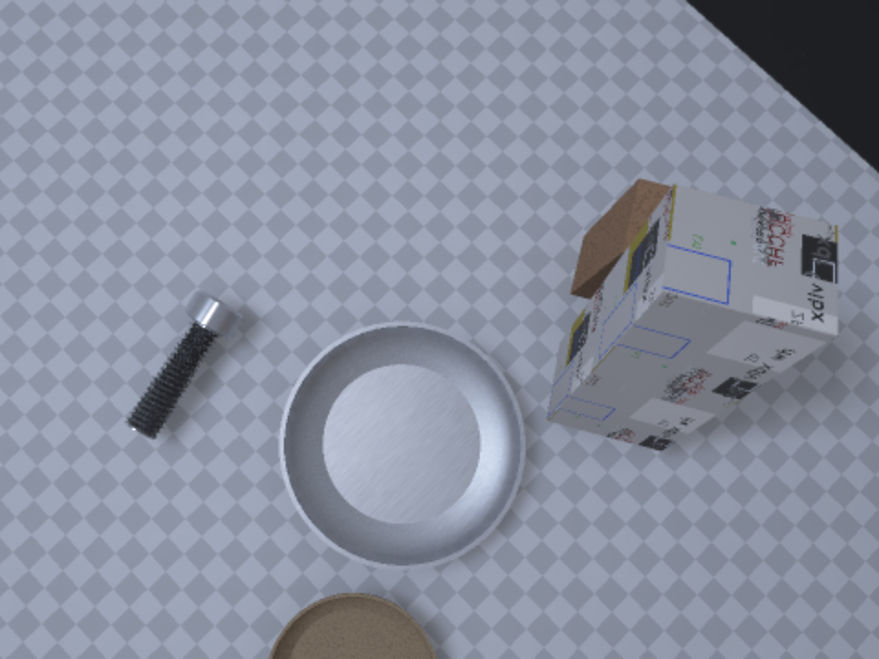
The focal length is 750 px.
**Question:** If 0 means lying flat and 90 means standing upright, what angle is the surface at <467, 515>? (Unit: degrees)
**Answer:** ~22°

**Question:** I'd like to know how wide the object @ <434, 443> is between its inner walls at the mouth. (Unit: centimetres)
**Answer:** ~12.9 centimeters

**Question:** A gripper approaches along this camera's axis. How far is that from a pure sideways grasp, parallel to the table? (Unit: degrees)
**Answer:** ~80°

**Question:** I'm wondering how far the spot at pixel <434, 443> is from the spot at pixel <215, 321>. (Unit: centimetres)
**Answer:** ~13.9 centimeters

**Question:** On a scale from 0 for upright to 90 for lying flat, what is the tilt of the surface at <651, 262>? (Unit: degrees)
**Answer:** ~0°

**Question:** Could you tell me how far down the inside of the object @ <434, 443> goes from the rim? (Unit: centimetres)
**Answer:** ~1.3 centimeters

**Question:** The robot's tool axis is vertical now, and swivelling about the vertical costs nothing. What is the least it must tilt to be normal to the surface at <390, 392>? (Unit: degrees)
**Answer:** ~0°

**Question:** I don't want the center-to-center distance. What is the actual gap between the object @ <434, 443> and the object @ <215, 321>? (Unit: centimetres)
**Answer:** ~4.4 centimeters

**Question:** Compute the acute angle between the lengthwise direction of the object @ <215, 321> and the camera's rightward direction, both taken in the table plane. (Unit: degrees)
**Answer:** ~60°

